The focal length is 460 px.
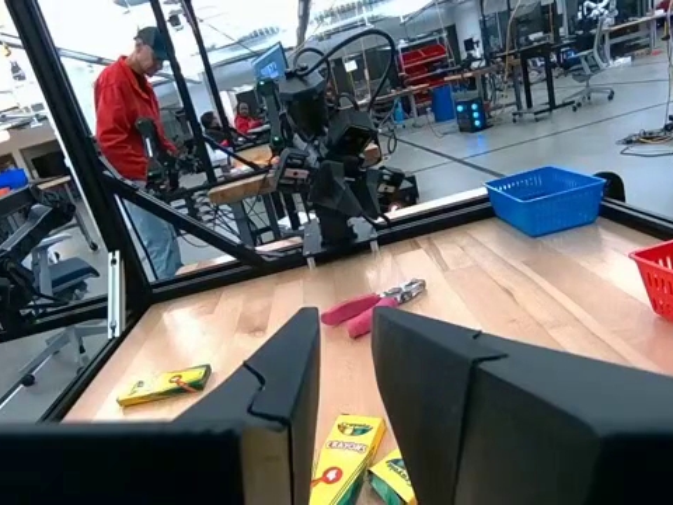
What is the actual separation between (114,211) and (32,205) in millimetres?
236

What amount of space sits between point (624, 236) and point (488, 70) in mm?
4863

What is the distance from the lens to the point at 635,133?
3798mm

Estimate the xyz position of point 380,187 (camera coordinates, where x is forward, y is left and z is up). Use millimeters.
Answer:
(622, -59, 88)

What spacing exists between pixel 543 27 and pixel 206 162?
4.190 metres

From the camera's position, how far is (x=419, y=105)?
17.929 ft

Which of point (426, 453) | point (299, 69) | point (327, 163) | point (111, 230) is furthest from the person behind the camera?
point (111, 230)

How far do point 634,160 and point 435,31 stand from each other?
2.398m

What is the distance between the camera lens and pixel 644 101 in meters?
4.272

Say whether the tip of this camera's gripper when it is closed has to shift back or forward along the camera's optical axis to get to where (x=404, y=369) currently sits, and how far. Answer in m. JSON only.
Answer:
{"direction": "back", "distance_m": 0.026}

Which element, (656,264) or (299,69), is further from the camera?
(299,69)

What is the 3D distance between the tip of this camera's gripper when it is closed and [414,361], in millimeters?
32

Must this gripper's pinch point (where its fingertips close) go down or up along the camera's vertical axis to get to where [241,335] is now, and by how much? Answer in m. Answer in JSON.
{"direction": "down", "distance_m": 0.088}

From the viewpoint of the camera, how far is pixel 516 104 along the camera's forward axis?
506.6cm

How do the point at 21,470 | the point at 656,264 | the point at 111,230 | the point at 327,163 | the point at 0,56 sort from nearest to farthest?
the point at 21,470
the point at 656,264
the point at 327,163
the point at 111,230
the point at 0,56

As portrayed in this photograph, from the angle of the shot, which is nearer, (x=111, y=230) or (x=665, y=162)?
(x=111, y=230)

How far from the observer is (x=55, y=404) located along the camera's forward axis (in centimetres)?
51.7

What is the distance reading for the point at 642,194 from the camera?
2842mm

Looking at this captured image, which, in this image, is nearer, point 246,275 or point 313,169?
point 313,169

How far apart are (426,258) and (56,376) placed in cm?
277.6

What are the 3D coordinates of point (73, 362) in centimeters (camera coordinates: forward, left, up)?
(273.3, 163.9, -68.6)

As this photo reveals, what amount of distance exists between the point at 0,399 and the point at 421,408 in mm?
3000

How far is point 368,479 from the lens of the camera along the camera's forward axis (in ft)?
1.044

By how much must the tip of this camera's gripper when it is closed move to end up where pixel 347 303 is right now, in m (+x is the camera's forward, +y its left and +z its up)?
(0.437, -0.008, -0.043)

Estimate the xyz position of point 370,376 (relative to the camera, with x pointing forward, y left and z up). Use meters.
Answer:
(0.431, -0.032, -0.117)

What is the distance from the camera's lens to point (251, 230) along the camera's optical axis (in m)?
2.084

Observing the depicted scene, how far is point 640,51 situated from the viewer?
5044mm
